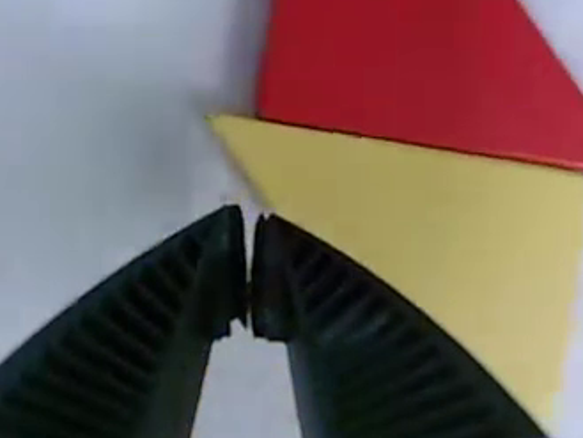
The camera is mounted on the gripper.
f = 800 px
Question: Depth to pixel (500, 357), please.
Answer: Seen from the camera, pixel (500, 357) lies at a depth of 179 mm.

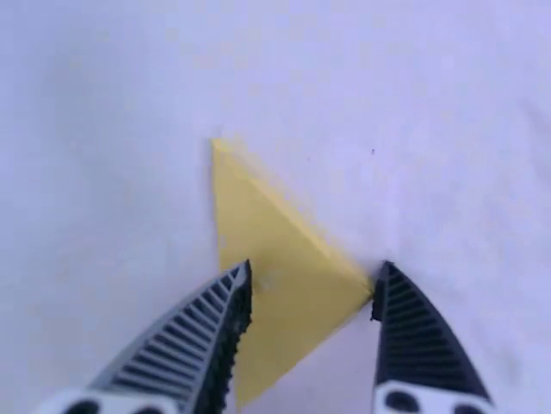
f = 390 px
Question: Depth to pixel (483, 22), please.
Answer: Seen from the camera, pixel (483, 22) lies at a depth of 96 mm.

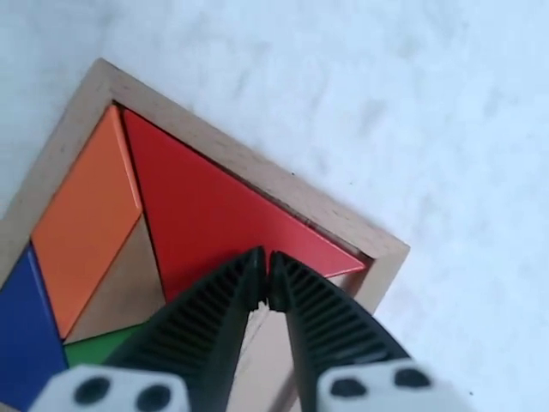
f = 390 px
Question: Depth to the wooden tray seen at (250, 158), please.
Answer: Seen from the camera, the wooden tray seen at (250, 158) lies at a depth of 133 mm.

